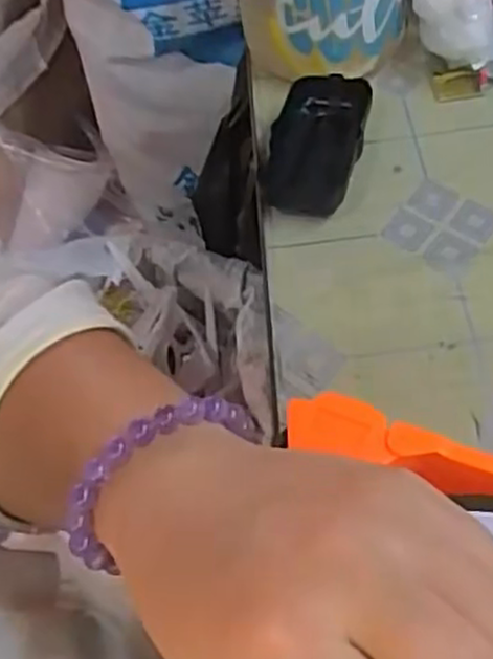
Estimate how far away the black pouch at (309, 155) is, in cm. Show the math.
Edge pixels: (331, 74), (299, 216)
Actual span ≈ 8.9 cm
Span in the image = √((331 − 299)² + (216 − 74)²) = 146 px
Focal length ≈ 770 px
Distance from the camera = focal length × actual span ÷ span in the image = 770 × 8.9 ÷ 146 = 46.9 cm
